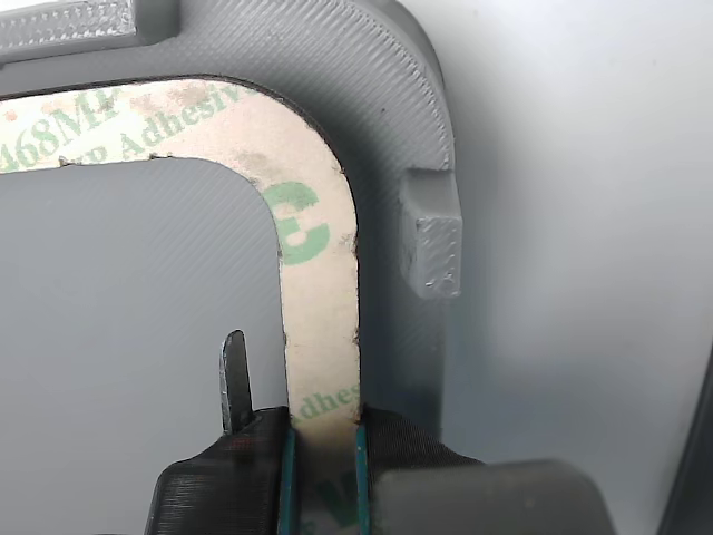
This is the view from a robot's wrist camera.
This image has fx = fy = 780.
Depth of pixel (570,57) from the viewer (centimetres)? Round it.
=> That's 16 centimetres.
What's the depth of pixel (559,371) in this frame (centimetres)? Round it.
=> It's roughly 20 centimetres from the lens.
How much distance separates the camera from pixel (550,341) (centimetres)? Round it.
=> Its depth is about 19 centimetres.
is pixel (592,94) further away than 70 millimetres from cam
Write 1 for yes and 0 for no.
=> 1
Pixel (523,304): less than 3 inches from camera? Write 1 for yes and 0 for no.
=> 0
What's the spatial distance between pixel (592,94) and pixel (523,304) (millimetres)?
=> Best guess: 56 millimetres.
